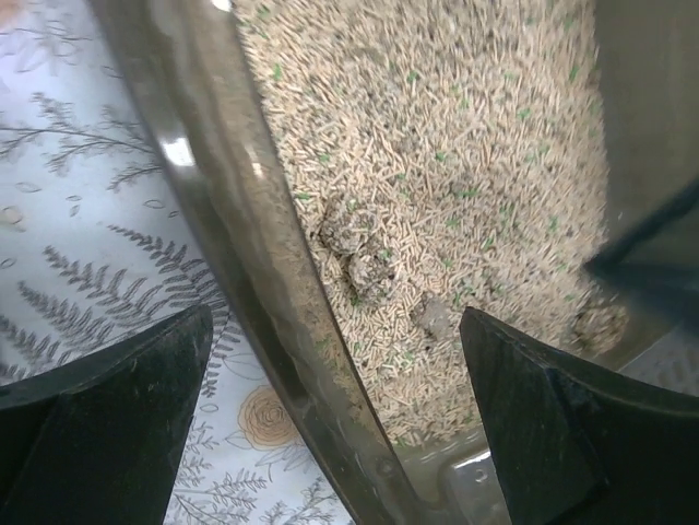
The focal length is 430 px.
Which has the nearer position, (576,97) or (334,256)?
(334,256)

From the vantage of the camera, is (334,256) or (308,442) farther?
(334,256)

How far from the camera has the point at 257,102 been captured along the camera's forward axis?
114 mm

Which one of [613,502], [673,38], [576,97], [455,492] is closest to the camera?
[613,502]

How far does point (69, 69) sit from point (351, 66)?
4.90 inches

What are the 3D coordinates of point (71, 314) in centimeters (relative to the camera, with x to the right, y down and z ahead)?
(-12.6, 2.2, 19.9)

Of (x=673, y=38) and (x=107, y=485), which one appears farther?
(x=673, y=38)

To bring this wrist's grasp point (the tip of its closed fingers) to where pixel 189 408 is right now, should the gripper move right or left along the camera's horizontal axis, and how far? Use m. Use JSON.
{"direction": "left", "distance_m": 0.045}

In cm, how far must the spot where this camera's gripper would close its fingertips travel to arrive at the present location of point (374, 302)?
8.8

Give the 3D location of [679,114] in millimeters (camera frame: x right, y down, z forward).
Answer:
(176, -79, 220)

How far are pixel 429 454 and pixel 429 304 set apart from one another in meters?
0.103

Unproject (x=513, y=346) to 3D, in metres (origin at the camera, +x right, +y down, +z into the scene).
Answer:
(0.043, 0.020, 0.105)

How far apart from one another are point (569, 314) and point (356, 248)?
16.3 cm

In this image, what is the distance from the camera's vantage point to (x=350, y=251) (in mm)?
226

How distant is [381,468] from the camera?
0.568 feet

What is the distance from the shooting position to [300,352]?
153mm

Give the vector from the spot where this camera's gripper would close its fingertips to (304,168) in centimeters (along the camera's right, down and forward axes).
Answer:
(-1.6, -6.5, 5.8)

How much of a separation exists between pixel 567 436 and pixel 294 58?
7.28 inches

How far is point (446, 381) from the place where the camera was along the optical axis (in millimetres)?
260

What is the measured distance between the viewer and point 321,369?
0.153 meters

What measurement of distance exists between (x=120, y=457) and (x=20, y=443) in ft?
0.103

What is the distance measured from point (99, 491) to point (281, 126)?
0.525 ft

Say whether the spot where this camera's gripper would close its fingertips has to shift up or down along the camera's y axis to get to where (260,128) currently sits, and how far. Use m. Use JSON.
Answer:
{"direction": "up", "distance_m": 0.055}

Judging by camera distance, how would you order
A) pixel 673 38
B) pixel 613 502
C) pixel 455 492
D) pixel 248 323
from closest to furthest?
1. pixel 613 502
2. pixel 248 323
3. pixel 455 492
4. pixel 673 38

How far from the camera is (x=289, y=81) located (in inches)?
7.75

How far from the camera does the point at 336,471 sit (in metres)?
0.180

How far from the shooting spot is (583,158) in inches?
10.27
